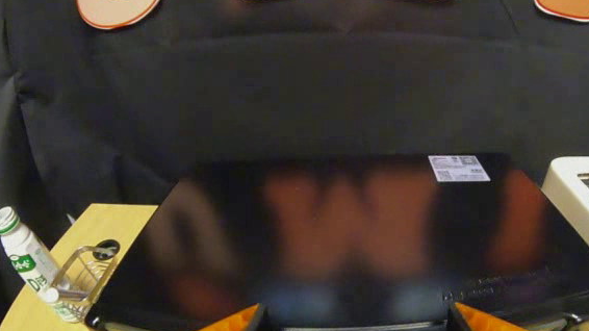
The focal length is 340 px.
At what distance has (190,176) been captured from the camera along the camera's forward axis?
28.6 centimetres

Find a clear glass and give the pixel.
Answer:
(80, 276)

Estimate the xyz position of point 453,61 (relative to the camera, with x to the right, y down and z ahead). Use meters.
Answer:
(0.244, -0.192, 0.475)

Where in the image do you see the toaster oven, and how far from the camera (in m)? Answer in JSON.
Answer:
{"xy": [356, 245], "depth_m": 0.192}

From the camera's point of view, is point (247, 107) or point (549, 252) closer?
point (549, 252)

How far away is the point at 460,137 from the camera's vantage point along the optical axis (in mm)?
537

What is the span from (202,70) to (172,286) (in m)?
0.475

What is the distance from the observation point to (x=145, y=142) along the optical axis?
67.8 centimetres

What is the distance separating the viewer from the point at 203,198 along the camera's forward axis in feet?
0.838

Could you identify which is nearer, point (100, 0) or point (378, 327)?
point (378, 327)

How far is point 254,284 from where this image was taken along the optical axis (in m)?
0.173

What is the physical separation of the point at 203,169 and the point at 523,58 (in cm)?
52.2

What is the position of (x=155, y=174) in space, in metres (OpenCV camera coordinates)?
(-0.318, 0.021, 0.732)

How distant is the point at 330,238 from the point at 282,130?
41.0cm

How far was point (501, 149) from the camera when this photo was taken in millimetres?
535

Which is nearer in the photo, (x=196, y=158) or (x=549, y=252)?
(x=549, y=252)

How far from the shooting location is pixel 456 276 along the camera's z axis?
0.514 ft

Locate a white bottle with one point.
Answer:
(23, 250)

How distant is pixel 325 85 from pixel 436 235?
398 millimetres

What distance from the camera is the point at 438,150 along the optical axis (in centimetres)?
55.6
